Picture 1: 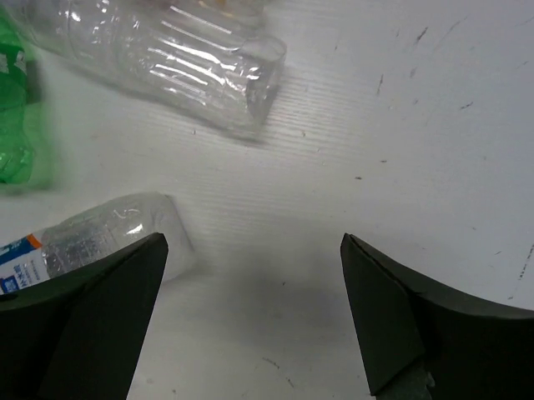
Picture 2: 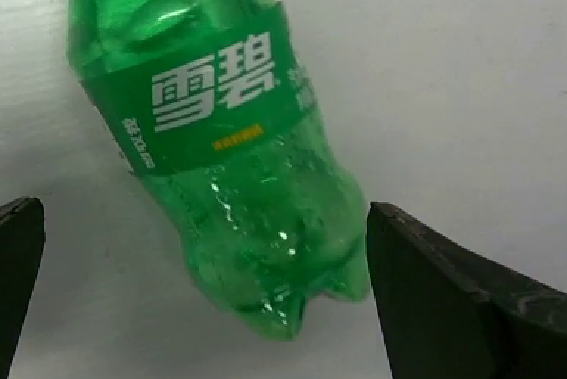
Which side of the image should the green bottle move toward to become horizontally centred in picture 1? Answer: Right.
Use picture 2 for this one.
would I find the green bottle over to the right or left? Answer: Left.
